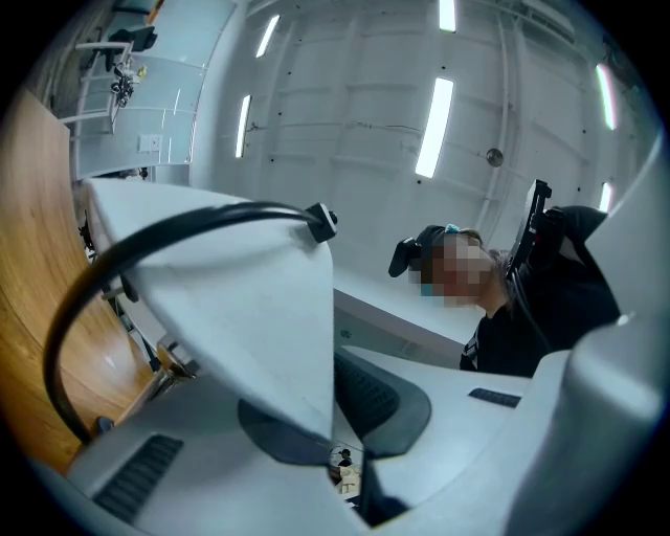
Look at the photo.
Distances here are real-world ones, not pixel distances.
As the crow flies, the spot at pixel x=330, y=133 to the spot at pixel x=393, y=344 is 4.0 meters.
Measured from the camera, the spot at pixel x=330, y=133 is 2.3 meters away.
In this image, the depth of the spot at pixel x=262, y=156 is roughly 2.8 meters.
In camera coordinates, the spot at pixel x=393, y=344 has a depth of 2.7 meters.
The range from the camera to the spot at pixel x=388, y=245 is 2.5 meters.
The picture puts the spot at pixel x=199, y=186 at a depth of 2.9 meters.
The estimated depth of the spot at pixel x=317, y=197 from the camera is 2.8 meters.
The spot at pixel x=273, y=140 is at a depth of 2.6 meters.
